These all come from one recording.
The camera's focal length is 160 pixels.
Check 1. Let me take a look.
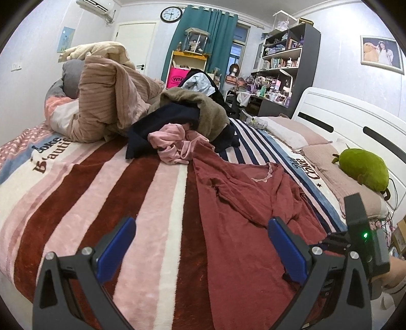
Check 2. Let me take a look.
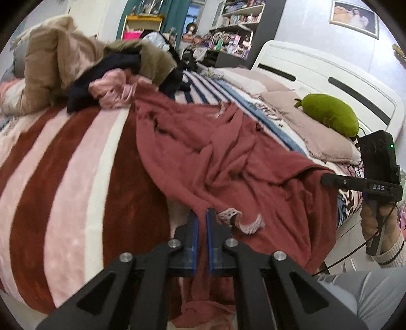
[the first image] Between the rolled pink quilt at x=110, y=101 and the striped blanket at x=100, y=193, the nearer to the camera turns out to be the striped blanket.
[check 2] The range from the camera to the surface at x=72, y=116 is 26.6 cm.
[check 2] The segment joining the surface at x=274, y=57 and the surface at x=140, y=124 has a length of 153.4 cm.
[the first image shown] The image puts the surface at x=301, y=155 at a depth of 88.9 cm.
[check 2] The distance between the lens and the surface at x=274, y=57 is 114.3 cm.
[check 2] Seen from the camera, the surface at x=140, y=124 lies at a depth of 28.4 cm.
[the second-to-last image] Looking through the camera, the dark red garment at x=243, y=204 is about 31.9 cm away.
